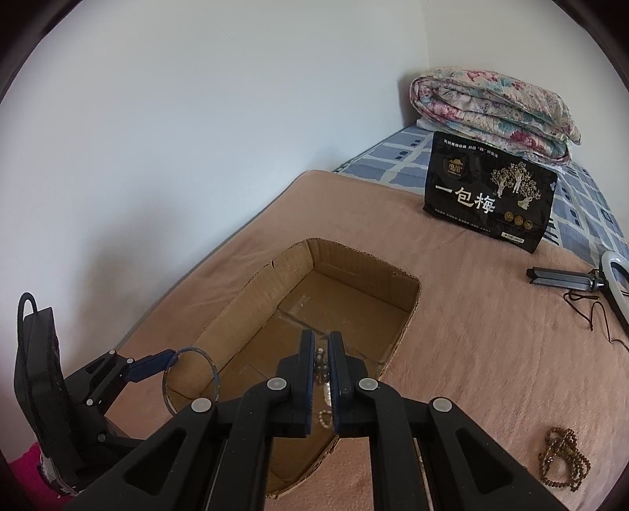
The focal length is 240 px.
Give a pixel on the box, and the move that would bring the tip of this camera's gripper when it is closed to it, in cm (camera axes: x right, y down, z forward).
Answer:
(244, 295), offset (-8.5, -1.1, 14.4)

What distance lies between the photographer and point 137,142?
0.814ft

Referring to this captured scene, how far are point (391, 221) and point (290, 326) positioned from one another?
0.826 ft

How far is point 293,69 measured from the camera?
388 millimetres

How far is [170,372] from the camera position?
20.5 centimetres

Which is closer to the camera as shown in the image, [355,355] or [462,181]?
[355,355]

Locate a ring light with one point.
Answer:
(613, 283)

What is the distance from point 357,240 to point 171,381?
0.33m

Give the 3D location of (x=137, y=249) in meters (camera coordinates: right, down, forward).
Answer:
(-0.297, -0.040, 0.320)

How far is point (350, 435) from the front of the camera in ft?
0.21

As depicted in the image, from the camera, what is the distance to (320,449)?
19.0 centimetres

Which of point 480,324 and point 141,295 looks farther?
point 141,295

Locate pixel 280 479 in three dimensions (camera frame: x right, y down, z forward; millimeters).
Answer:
(-36, 203, 172)

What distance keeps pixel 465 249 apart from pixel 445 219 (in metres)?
0.08

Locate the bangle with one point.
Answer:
(189, 349)

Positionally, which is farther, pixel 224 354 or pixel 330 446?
pixel 224 354

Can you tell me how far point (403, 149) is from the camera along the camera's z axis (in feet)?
2.27

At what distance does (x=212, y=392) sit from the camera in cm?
24.6

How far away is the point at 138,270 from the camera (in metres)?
0.33

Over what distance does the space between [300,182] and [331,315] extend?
0.35 metres
